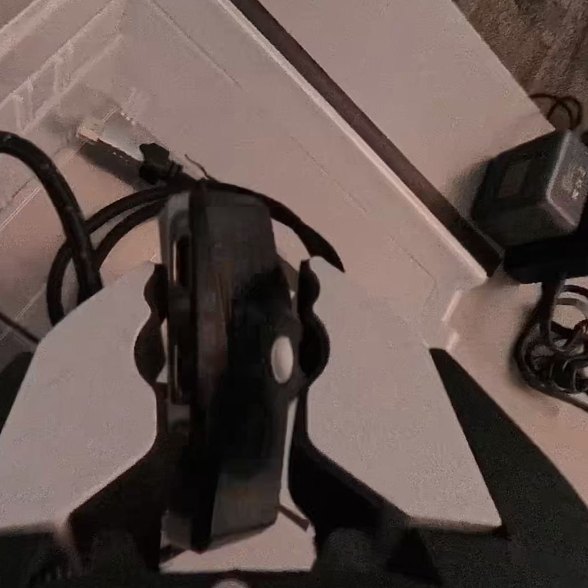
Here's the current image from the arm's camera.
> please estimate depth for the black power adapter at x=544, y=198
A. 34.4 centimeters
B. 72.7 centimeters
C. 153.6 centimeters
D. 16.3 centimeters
A. 34.4 centimeters
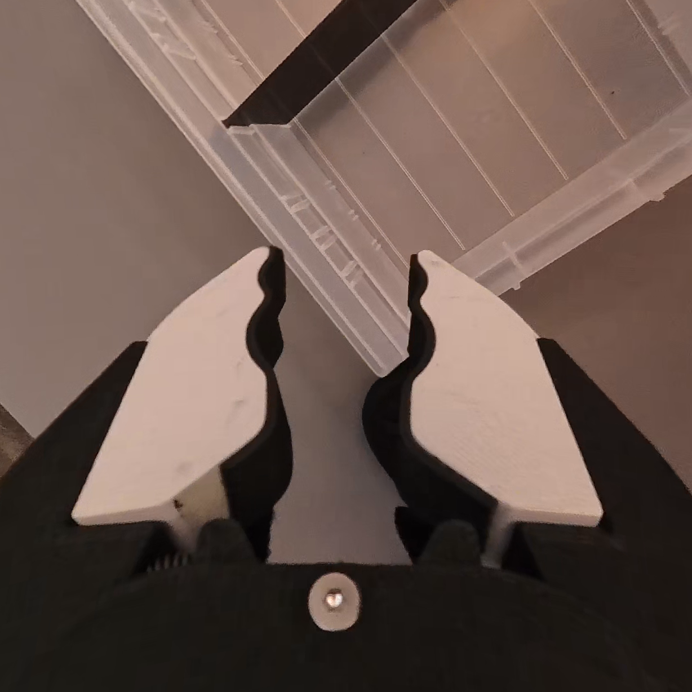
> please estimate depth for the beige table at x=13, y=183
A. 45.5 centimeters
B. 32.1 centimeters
B. 32.1 centimeters
